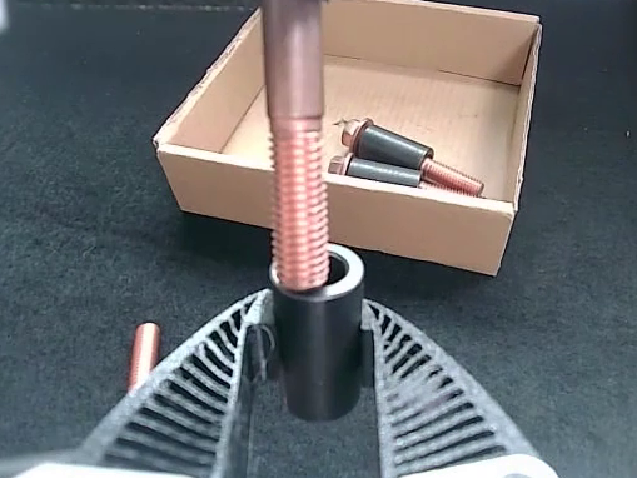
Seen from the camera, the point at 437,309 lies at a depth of 0.227 meters.
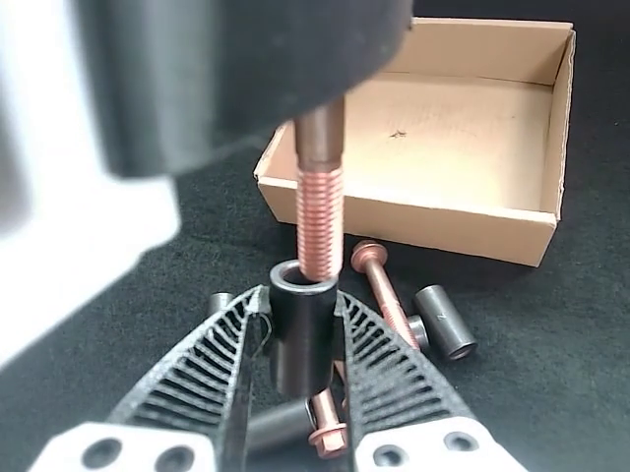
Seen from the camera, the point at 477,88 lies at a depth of 0.290 meters.
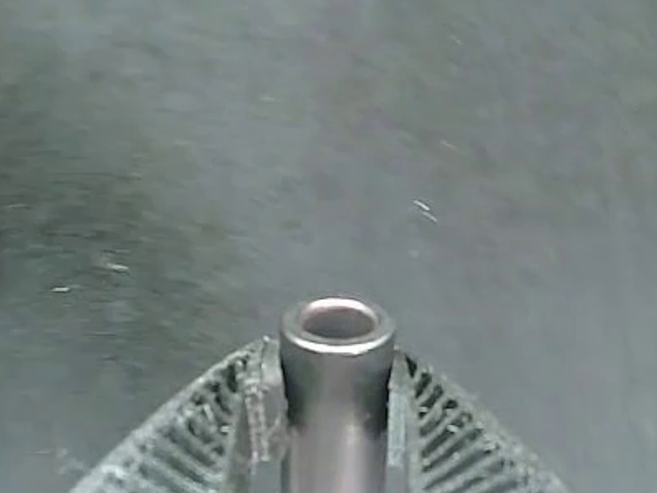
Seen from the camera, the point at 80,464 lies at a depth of 0.228 meters.
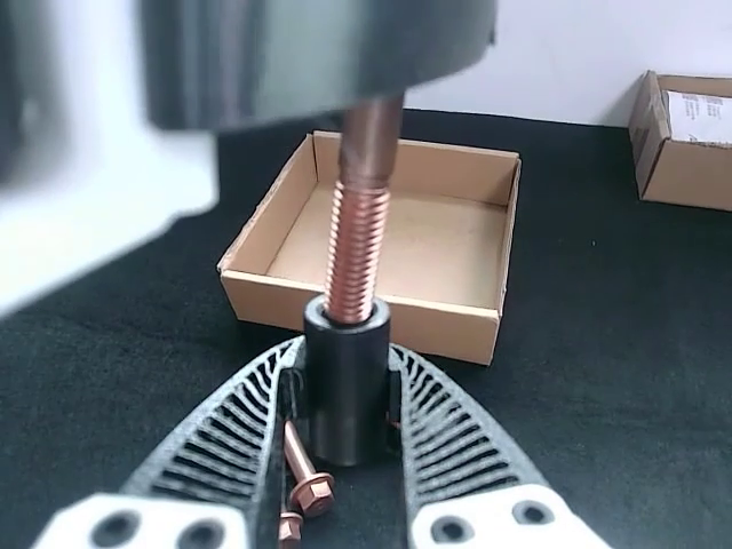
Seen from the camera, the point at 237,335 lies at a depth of 0.296 meters.
